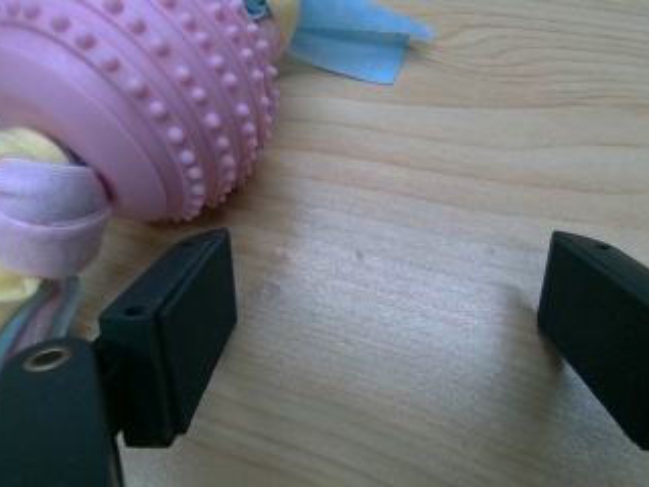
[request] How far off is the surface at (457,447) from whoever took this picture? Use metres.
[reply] Roughly 0.089 m from the viewpoint.
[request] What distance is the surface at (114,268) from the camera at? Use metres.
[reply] Approximately 0.111 m.
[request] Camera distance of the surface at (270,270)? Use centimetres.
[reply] About 10.9 cm from the camera.
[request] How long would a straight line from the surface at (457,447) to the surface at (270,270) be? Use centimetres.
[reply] Somewhere around 5.7 cm.
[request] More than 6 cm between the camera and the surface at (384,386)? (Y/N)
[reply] Y
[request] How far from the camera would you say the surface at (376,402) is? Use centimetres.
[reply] It's about 9.4 cm away.
